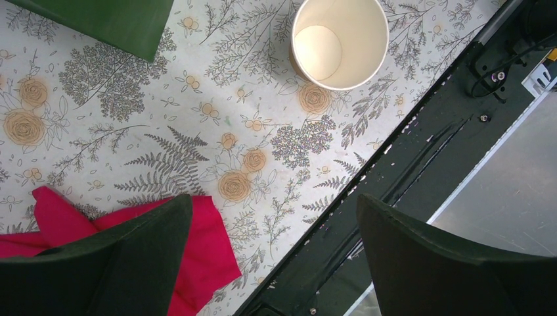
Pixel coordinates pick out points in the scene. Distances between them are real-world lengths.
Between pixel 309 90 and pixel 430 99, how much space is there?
160 mm

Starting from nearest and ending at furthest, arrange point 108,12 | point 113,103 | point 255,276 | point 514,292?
point 514,292 → point 108,12 → point 113,103 → point 255,276

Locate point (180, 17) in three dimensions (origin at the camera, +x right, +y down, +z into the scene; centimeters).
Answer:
(-10.7, -15.6, 30.4)

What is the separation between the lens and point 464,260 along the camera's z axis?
0.210 ft

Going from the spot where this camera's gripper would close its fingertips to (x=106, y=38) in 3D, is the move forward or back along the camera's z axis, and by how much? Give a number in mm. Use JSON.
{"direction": "forward", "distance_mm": 52}

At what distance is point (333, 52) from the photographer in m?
0.326

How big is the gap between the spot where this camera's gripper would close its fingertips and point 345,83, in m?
0.186

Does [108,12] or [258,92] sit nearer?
[108,12]

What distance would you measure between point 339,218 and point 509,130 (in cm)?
26.4

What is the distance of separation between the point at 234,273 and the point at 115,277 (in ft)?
1.011

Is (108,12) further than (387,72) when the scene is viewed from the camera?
No

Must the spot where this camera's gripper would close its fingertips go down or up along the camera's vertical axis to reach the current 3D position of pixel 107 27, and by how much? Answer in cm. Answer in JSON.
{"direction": "up", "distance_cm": 11.3}

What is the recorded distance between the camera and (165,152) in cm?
33.2

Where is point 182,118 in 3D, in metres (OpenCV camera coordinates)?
(-0.113, -0.050, 0.326)

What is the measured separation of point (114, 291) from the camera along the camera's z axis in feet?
0.256

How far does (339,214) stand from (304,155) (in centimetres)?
9.6

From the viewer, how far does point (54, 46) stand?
29.4 centimetres

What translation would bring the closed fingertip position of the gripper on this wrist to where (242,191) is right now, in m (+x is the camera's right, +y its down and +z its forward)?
(-0.045, 0.019, 0.204)

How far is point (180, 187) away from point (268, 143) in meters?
0.120

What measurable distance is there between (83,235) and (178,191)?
114 mm

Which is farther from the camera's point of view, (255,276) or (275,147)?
(255,276)

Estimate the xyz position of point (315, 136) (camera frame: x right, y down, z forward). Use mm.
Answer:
(44, -30, 352)

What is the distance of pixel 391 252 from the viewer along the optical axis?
0.105m

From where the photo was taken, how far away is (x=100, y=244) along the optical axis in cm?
7.9

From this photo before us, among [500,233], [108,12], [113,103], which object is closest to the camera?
[108,12]

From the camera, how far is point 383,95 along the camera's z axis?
353mm

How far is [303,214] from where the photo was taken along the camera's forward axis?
37.1 cm
